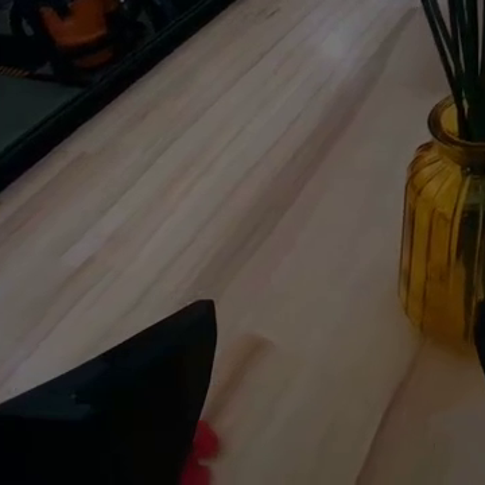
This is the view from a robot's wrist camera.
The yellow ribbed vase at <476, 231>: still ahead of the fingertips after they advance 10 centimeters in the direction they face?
no
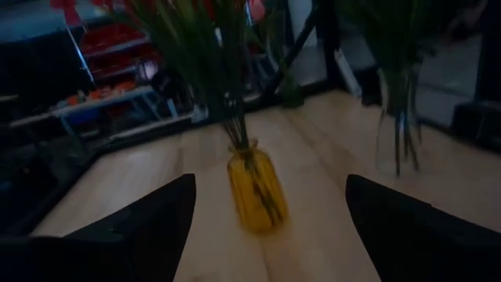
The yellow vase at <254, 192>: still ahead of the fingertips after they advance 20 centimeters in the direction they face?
no
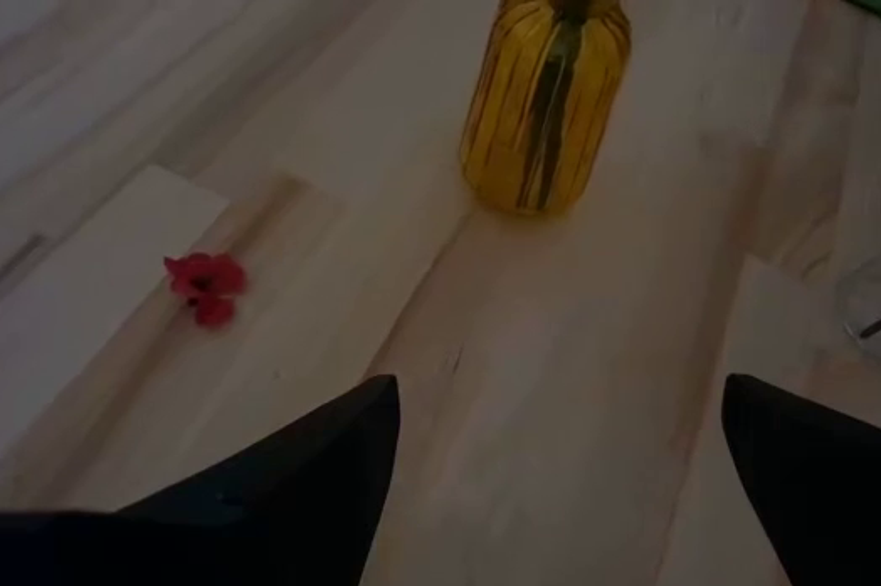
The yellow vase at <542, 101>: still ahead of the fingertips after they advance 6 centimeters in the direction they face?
yes
